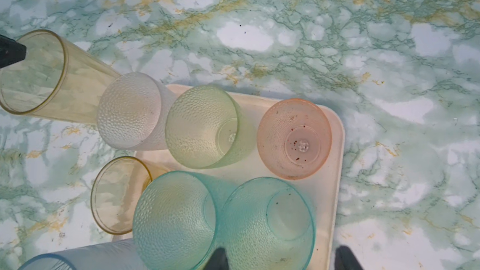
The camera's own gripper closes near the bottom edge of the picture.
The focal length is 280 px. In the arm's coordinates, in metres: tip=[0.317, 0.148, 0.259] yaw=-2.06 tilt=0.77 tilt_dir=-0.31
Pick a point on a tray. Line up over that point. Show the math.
Tray: pixel (320, 186)
Where the gripper would land: (306, 221)
Error right in the image: about 0.010 m
Error up in the image: about 0.026 m
Image right, in the arm's axes = (cos(yaw), sin(yaw)) = (cos(-2.06), sin(-2.06)) = (-0.470, -0.883)
Image up, in the arm's axes = (-sin(yaw), cos(yaw)) = (0.883, -0.470)
Move = error right * image right + error up * image up = 0.010 * (-0.470, -0.883) + 0.026 * (0.883, -0.470) = (0.018, -0.021) m
Target = tip + move = (0.317, 0.148) + (0.018, -0.021) = (0.335, 0.127) m
Distance to move = sqrt(0.018^2 + (-0.021)^2) = 0.028 m
Lined up already (within 0.02 m)? 0.028 >= 0.02, so no
